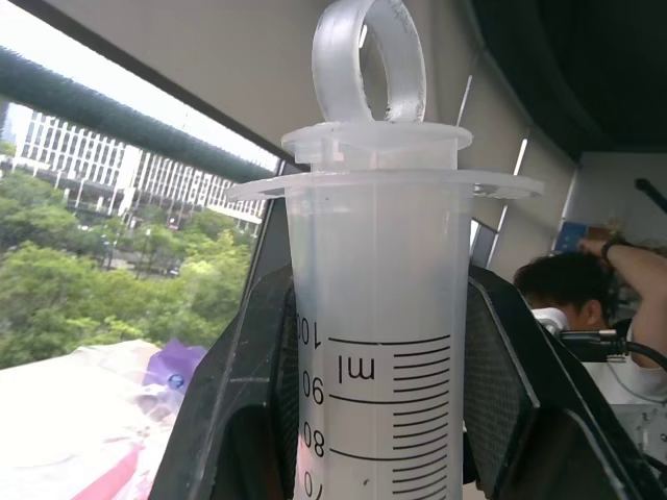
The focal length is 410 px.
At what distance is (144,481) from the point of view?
36.5cm

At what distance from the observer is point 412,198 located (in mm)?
70

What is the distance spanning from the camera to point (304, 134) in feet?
0.25

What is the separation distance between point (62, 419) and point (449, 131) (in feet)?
1.57

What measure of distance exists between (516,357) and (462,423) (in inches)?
1.14

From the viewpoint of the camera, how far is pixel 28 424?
384mm

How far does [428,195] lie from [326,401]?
0.04 metres

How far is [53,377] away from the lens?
46.4 centimetres

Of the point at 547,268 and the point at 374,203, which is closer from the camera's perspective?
the point at 374,203

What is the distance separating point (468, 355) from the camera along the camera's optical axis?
84 mm

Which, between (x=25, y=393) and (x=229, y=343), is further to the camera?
(x=25, y=393)

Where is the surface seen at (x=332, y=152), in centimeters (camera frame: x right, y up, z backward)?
(0.0, 1.7, -7.4)

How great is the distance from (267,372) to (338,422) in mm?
22

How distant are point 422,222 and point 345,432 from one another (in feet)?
0.14

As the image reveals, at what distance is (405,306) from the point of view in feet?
0.24

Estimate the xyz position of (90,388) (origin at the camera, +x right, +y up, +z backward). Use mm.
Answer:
(-277, -158, -465)

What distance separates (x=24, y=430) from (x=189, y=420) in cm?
43.4

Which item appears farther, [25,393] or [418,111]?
[25,393]

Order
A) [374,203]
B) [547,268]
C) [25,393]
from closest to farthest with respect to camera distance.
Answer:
1. [374,203]
2. [25,393]
3. [547,268]

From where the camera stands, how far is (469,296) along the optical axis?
0.08 metres

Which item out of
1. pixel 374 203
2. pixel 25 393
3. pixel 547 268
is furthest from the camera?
pixel 547 268

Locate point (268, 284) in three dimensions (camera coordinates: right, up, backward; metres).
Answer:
(-0.014, -0.007, -0.086)

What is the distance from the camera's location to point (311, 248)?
0.08 meters
